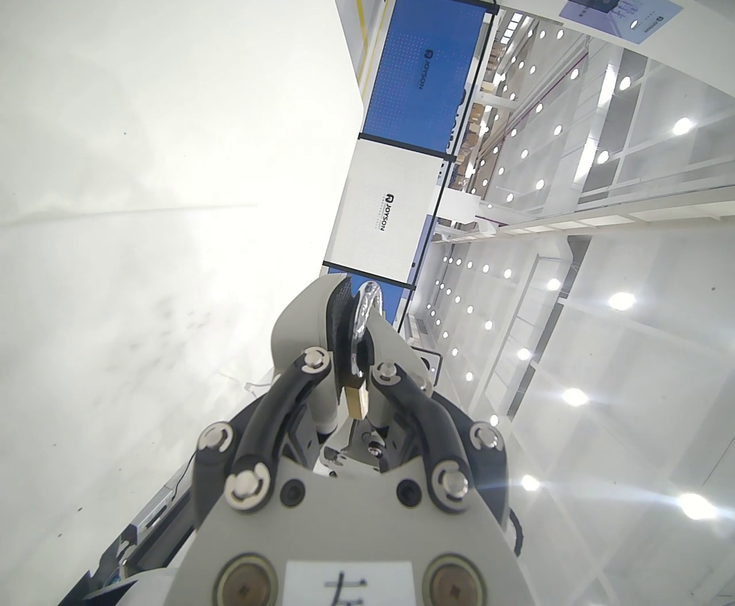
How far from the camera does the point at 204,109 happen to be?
0.189 meters

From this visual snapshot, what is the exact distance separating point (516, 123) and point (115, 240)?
8.525 metres

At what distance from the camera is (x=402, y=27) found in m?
2.308

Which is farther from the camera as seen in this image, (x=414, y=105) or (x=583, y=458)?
(x=583, y=458)

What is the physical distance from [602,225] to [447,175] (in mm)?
3564

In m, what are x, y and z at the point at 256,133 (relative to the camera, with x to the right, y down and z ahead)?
(-0.097, -0.163, 0.257)

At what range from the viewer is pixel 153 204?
6.93 inches

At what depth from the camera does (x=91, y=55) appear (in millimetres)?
111

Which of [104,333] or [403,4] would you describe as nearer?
[104,333]

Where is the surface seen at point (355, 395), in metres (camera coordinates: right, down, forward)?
(-0.001, 0.041, 0.121)

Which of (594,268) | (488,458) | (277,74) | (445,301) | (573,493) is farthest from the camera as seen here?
(445,301)

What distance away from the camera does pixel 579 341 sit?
4.264m

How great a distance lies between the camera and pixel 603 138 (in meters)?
4.127

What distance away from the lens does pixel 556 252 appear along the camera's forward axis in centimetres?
510.9

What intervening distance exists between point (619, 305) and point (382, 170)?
3.990 m

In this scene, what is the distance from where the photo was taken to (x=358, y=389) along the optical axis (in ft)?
0.394

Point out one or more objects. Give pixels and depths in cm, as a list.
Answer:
- silver shackle (363, 307): 11.8 cm

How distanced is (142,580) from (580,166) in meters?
6.329
